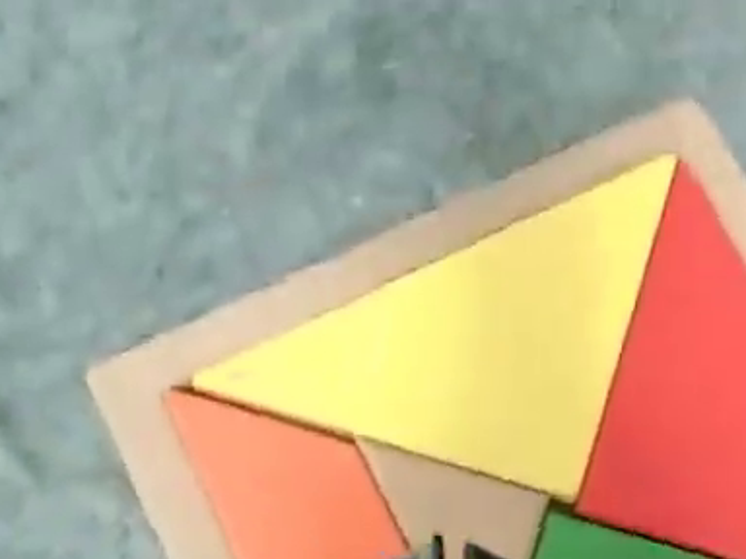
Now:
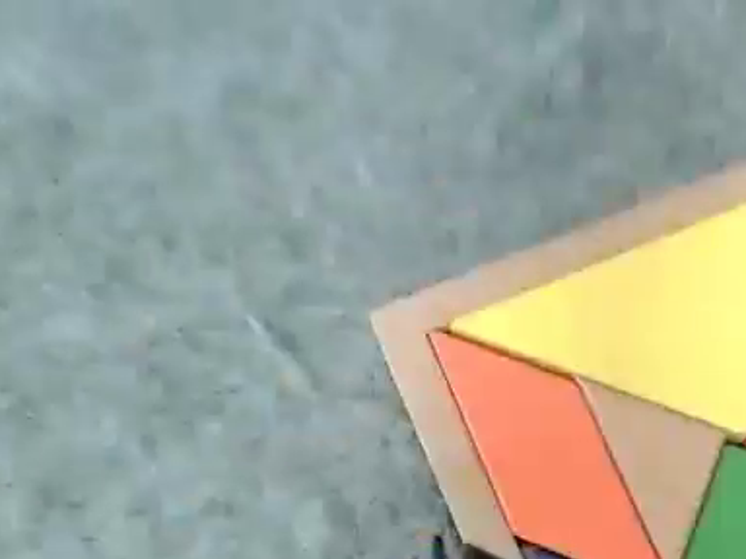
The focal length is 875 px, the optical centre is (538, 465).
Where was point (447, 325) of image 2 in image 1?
[188, 381]
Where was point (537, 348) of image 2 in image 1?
[305, 402]
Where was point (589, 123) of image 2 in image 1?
[374, 112]
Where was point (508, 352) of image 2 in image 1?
[268, 410]
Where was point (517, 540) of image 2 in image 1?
out of view
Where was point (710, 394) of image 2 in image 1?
[526, 448]
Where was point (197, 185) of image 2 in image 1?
out of view
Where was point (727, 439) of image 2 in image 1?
[550, 505]
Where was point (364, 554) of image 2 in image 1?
out of view
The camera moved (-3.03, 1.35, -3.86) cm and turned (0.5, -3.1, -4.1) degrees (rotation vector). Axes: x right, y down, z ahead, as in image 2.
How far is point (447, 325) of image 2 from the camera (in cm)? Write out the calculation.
Same point in image 1: (188, 381)
Lens distortion: small
With the camera's turn undone = (188, 381) rotated by (-0.5, 3.1, 4.1) degrees = (248, 368)
Shift in x = 248 − 447 = -199 px
Pixels from centre = 248 − 538 = -290 px
Depth = (focal length × move right − pixels from centre × move ahead) ÷ shift = (875 × (-3.03) − (-290) × (-3.86)) ÷ (-199) = (-2651.25 − 1119.4) ÷ (-199) = -3770.65 ÷ (-199) = 18.9 cm
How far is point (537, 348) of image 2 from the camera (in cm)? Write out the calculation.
Same point in image 1: (305, 402)
Lens distortion: small
With the camera's turn undone = (305, 402) rotated by (-0.5, 3.1, 4.1) degrees = (360, 396)
Shift in x = 360 − 537 = -177 px
Pixels from centre = 360 − 538 = -178 px
Depth = (focal length × move right − pixels from centre × move ahead) ÷ shift = (875 × (-3.03) − (-178) × (-3.86)) ÷ (-177) = (-2651.25 − 687.08) ÷ (-177) = -3338.33 ÷ (-177) = 18.9 cm
